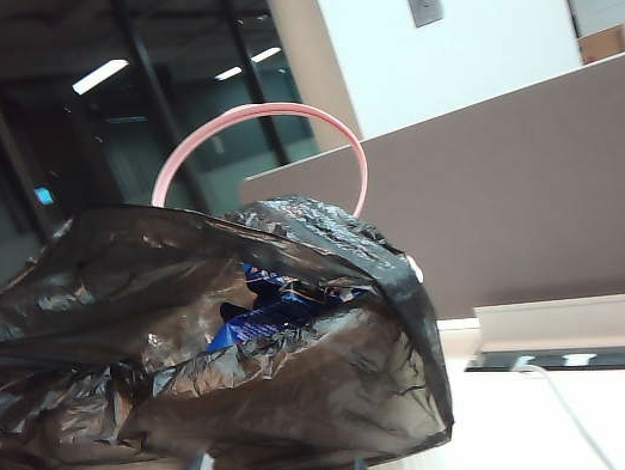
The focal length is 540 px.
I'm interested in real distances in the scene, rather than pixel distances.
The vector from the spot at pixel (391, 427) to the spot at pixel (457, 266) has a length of 55 cm.
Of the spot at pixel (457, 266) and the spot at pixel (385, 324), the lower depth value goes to the spot at pixel (385, 324).
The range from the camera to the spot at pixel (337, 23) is 217 cm.
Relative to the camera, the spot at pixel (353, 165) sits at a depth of 89 cm.
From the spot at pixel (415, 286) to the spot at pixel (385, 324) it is 4 cm.
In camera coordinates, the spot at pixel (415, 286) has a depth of 36 cm.
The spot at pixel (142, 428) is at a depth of 30 cm.
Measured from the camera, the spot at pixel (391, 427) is 33 cm away.
